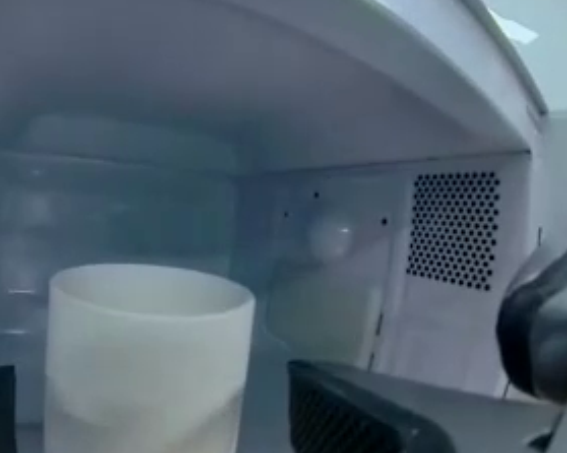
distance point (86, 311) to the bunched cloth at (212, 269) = Bunched cloth not found
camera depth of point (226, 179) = 0.33 meters
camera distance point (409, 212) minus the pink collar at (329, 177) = Not visible
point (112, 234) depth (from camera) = 0.26 meters
